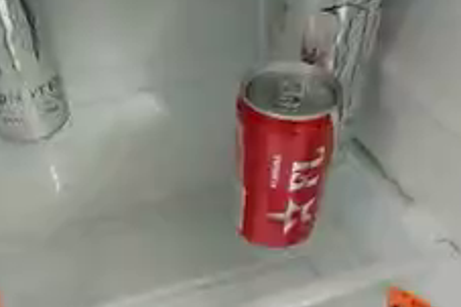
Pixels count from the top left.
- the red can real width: 4.9 cm
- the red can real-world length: 10.9 cm
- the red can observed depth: 24.8 cm
